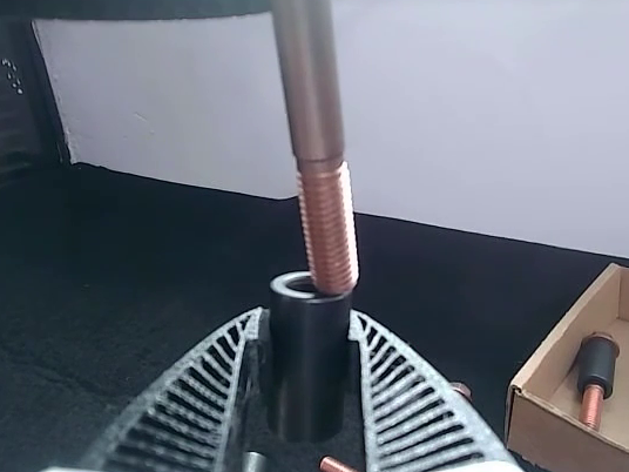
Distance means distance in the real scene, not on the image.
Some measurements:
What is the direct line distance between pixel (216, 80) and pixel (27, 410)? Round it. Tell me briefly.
I'd say 0.38m.
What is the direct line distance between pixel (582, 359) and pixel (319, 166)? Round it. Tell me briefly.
I'd say 0.27m.
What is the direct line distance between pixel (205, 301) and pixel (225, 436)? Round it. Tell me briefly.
I'd say 0.33m.
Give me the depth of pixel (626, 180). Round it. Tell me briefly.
Estimated at 0.41m.
